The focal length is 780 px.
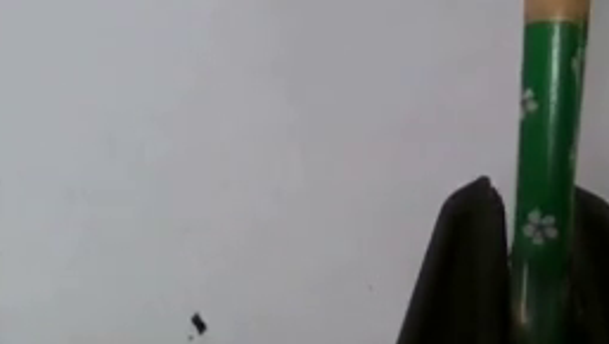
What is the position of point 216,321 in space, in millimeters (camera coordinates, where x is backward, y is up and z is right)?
(-197, -37, -21)

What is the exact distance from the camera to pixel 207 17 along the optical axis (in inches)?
7.87

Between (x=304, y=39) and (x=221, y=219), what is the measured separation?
0.159 feet

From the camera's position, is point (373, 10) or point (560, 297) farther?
point (373, 10)

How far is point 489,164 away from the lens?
0.184m

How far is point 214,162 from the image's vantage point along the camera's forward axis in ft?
0.650

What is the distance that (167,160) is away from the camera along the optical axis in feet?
0.658

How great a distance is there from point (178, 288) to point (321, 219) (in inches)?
1.53

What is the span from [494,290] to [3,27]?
15.7cm

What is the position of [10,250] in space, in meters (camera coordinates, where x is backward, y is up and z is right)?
(-0.207, -0.020, -0.070)

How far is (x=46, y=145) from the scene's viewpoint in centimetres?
20.6

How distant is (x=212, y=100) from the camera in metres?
0.199

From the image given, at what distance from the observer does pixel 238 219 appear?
19.7cm

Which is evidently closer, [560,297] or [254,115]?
[560,297]

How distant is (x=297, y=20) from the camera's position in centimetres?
19.5

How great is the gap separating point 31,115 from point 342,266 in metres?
0.084

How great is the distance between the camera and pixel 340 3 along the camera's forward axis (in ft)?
0.635

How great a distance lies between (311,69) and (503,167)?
5.2cm

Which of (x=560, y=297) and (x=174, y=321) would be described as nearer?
(x=560, y=297)

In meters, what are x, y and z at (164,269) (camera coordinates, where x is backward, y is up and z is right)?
(-0.200, -0.024, -0.033)

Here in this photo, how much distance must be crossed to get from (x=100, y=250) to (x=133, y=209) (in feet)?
0.042
